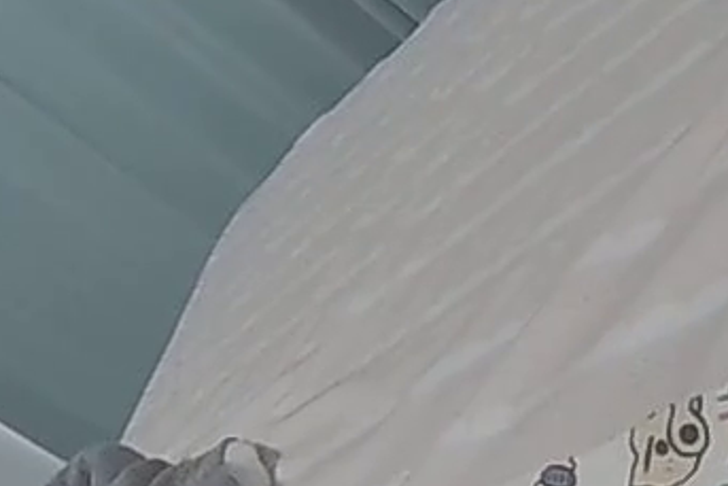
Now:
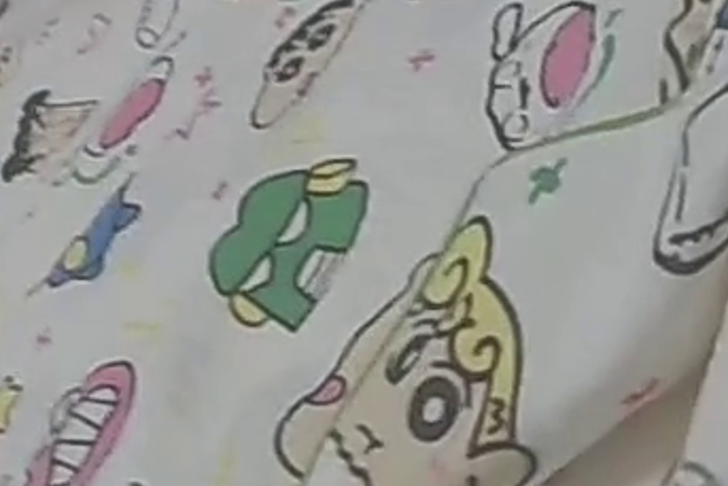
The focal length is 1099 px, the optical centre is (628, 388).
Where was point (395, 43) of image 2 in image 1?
out of view
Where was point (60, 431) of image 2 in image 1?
out of view
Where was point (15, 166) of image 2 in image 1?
out of view
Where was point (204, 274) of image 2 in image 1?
out of view
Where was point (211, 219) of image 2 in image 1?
out of view
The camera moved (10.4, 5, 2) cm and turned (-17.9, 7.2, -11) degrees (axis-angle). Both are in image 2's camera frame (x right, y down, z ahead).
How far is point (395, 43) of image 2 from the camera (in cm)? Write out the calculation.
Match in image 1: out of view, so can't triangulate
Depth by eye: about 27.2 cm
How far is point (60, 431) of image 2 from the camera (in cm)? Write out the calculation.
Match in image 1: out of view, so can't triangulate
Depth by eye: about 28.1 cm
